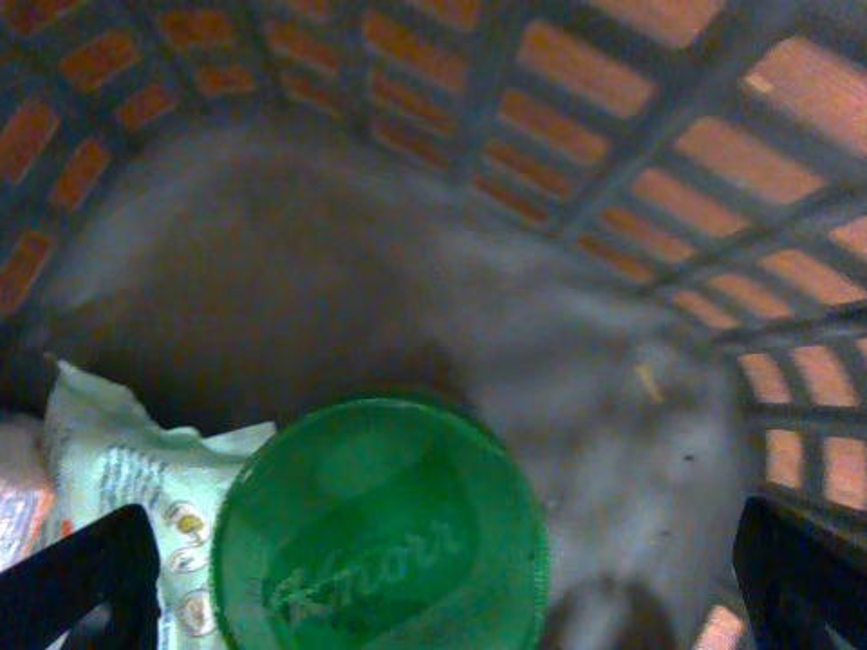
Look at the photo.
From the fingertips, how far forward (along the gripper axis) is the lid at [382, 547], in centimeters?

1.3 cm

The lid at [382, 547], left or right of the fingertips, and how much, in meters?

left 0.012 m

